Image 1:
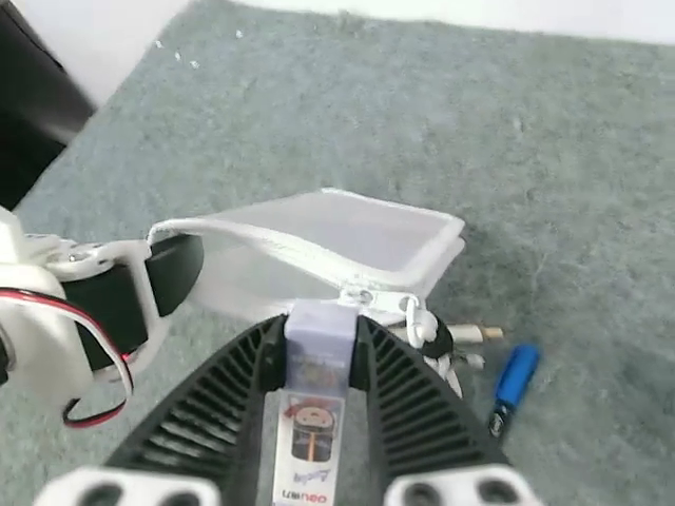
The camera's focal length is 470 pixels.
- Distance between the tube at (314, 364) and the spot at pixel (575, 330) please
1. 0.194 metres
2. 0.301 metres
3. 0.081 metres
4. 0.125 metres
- 2
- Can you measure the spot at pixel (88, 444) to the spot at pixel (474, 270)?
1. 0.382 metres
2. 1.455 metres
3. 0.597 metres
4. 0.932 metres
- 1
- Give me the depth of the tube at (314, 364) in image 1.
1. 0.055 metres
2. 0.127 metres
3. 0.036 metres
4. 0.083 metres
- 2
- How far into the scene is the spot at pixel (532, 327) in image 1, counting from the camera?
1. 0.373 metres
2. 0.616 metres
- 1
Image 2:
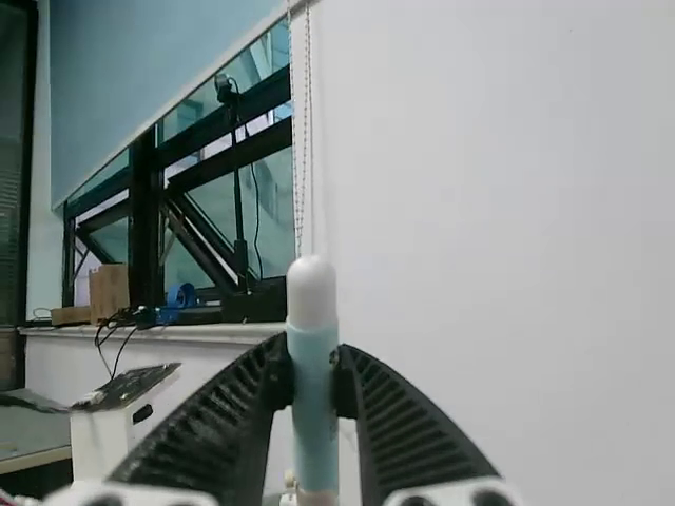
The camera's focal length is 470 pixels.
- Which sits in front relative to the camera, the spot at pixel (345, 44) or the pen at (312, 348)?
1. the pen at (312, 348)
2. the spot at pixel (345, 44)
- 1
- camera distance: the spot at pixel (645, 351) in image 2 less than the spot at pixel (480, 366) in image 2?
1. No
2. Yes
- 2
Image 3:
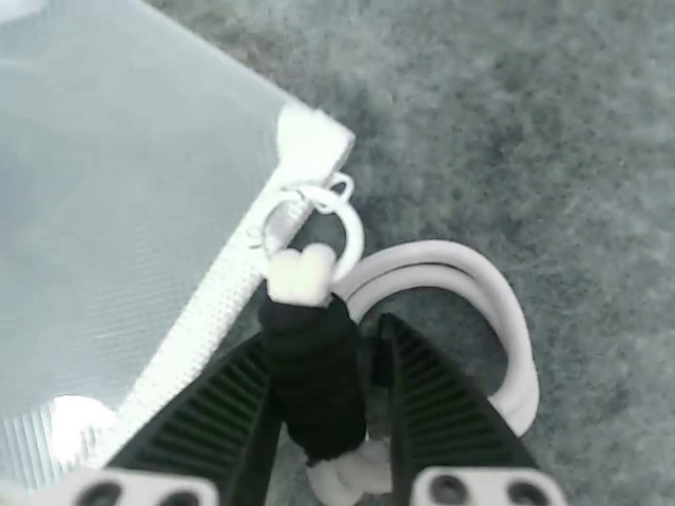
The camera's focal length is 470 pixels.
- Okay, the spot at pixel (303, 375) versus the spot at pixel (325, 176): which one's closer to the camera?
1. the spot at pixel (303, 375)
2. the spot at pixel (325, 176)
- 1
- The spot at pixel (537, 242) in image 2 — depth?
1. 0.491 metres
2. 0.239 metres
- 1
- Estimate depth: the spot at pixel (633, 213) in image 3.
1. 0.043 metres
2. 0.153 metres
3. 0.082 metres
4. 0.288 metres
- 2
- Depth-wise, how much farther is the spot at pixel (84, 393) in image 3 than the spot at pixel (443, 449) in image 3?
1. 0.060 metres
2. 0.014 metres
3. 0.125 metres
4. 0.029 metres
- 1
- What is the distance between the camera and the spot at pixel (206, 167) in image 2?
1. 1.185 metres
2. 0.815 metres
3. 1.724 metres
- 1
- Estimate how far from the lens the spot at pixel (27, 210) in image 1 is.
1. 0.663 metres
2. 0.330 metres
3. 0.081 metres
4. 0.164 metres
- 1
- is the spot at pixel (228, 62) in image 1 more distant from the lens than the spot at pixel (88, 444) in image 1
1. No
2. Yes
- 2
